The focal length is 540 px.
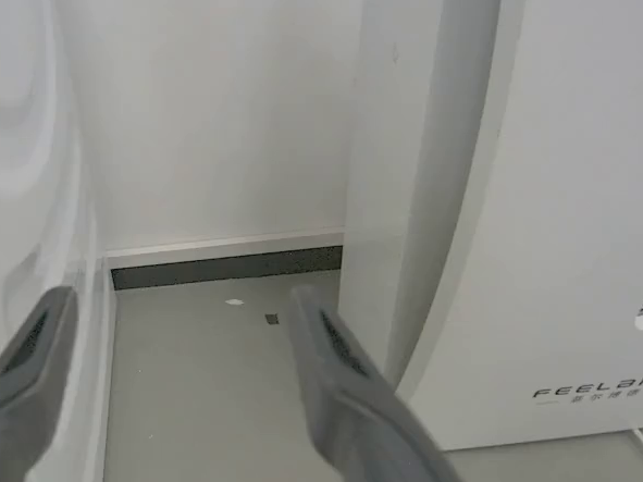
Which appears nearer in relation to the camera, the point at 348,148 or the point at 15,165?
the point at 15,165

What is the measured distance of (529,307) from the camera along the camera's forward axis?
46.3 cm

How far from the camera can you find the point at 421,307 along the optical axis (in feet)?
1.65

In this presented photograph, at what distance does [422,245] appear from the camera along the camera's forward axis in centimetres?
46.7

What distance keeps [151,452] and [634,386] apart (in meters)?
0.47

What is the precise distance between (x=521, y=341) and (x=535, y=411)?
118 millimetres

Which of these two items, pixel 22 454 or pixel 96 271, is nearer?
pixel 22 454

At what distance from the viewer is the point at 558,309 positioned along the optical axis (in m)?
0.47

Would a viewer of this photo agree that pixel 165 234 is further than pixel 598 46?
Yes

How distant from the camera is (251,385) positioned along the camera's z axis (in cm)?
64.5

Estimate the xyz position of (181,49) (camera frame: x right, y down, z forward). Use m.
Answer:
(-0.163, -0.228, 0.627)

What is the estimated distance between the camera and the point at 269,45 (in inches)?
25.77

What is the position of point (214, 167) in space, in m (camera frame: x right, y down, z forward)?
(-0.141, -0.100, 0.715)

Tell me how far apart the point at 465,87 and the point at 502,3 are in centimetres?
6.1

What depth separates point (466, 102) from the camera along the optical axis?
15.71 inches

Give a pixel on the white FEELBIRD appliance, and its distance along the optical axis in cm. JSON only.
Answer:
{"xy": [568, 213], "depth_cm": 41.7}

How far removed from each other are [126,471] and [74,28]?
1.643ft

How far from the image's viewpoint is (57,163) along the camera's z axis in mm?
462
